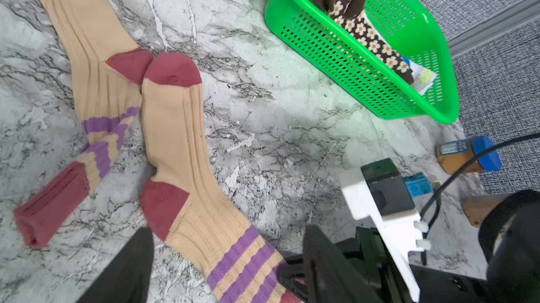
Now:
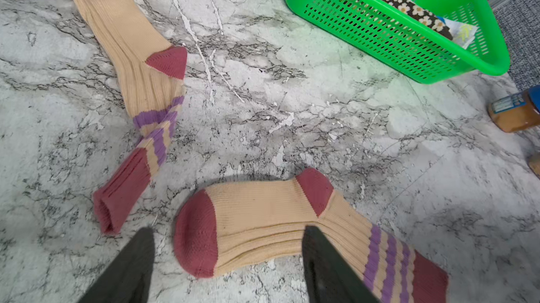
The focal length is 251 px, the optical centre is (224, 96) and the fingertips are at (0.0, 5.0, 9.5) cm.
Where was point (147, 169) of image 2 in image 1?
[86, 183]
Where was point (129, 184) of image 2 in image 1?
[60, 200]
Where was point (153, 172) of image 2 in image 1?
[93, 185]
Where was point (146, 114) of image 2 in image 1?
[96, 121]
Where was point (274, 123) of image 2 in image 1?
[234, 142]
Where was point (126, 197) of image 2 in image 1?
[54, 214]
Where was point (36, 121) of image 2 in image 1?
out of view
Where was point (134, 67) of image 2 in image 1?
[92, 66]
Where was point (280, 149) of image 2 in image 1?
[236, 169]
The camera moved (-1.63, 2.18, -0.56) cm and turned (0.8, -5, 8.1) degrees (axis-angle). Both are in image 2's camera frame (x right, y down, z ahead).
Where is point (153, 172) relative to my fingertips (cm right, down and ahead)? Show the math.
Match in image 1: (93, 185)
Lens distortion: small
Corrected for the turn = (93, 185) rotated by (-0.8, 5, -8.1) degrees = (132, 201)
Parallax in y = 201 − 172 = 29 px
Pixels from centre = 201 − 96 = 105 px
Depth = (focal length × move down − pixels from centre × move ahead) / parallax = (251 × 2.18 − 105 × (-0.56)) / 29 = (547.18 − (-58.8)) / 29 = 605.98 / 29 = 20.9 cm
Right of the camera ≈ -5.9 cm
Down from the camera ≈ 6.0 cm
Offset = (right, down, depth) − fingertips = (-5.9, 6.0, 20.9) − (0.0, 5.0, 9.5) = (-5.9, 1.0, 11.4) cm
Between the fingers? no
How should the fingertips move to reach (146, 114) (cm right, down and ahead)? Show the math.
Match in image 1: (96, 121)
Lens distortion: small
Corrected for the turn = (96, 121) rotated by (-0.8, 5, -8.1) degrees = (127, 139)
Parallax in y = 139 − 114 = 25 px
Pixels from centre = 139 − 96 = 43 px
Depth = (focal length × move down − pixels from centre × move ahead) / parallax = (251 × 2.18 − 43 × (-0.56)) / 25 = (547.18 − (-24.08)) / 25 = 571.26 / 25 = 22.9 cm
Right of the camera = (x − centre x) × depth / focal length = (146 − 224) × 22.9 / 251 = -7.1 cm
Down from the camera = (y − centre y) × depth / focal length = (114 − 96) × 22.9 / 251 = 1.6 cm
Offset = (right, down, depth) − fingertips = (-7.1, 1.6, 22.9) − (0.0, 5.0, 9.5) = (-7.1, -3.4, 13.4) cm
Between the fingers? no
